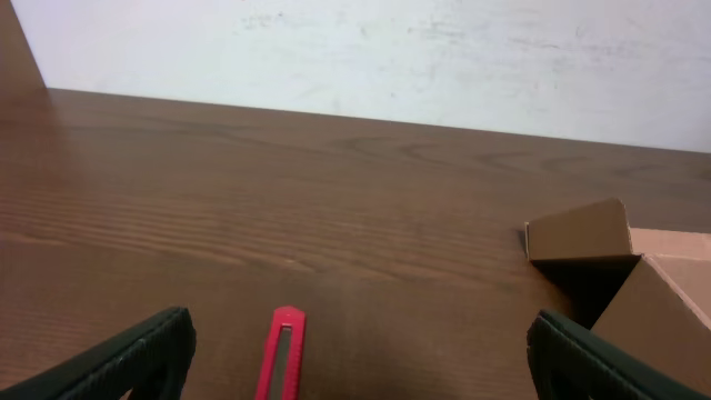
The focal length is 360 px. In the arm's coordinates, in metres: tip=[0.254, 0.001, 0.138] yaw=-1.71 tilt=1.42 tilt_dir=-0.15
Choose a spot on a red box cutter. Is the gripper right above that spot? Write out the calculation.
Red box cutter: at (282, 381)
Going straight down, the gripper lands: below the image
Error right in the image ≈ -0.036 m
Error up in the image ≈ 0.064 m
Image right, in the arm's axes = (cos(yaw), sin(yaw)) = (cos(-1.71), sin(-1.71)) = (-0.139, -0.990)
Image up, in the arm's axes = (-sin(yaw), cos(yaw)) = (0.990, -0.139)
Move = error right · image right + error up · image up = -0.036 · (-0.139, -0.990) + 0.064 · (0.990, -0.139) = (0.068, 0.027) m
New position = tip + move = (0.254, 0.001) + (0.068, 0.027) = (0.322, 0.028) m
Distance to move = √(0.068² + 0.027²) = 0.073 m
Lined up (within 0.02 m)? 0.073 ≥ 0.02, so no
